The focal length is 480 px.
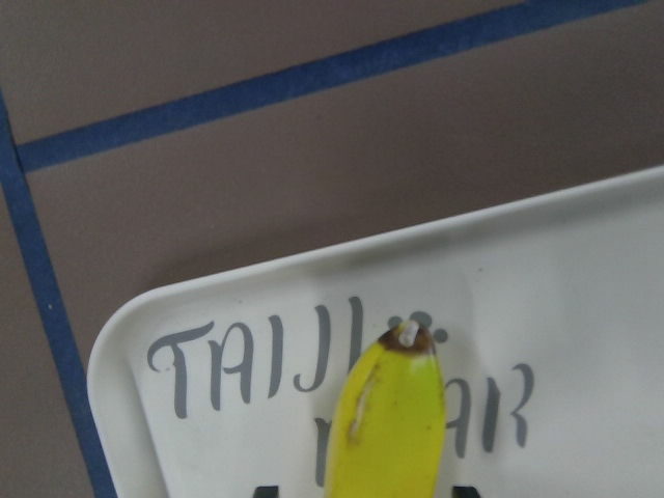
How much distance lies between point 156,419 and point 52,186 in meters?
0.091

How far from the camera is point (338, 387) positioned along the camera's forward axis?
0.168 meters

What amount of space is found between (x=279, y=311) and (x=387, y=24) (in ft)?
0.333

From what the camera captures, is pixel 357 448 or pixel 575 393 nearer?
pixel 357 448

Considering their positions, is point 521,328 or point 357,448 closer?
point 357,448

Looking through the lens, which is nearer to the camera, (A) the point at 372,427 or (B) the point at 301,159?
(A) the point at 372,427

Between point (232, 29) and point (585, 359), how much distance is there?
6.34 inches

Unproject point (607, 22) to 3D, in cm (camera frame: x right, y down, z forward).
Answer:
(8.7, -7.2, 15.1)

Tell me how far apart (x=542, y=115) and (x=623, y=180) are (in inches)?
1.28

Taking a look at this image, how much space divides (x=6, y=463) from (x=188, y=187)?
12.7 cm

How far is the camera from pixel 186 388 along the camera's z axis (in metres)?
0.172

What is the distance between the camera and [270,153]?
163 millimetres

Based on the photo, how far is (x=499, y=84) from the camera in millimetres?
156

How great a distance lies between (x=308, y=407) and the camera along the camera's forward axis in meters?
0.170

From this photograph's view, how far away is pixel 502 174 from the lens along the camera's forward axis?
0.521 ft

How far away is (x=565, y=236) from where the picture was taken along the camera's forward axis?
0.158 metres

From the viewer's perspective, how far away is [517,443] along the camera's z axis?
0.167 metres

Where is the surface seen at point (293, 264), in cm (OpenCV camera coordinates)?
(-1.3, 0.4, 16.1)

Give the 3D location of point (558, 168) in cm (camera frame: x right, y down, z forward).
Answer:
(7.4, -2.7, 15.7)

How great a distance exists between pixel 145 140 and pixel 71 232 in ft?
0.140

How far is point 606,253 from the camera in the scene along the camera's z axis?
6.21 inches
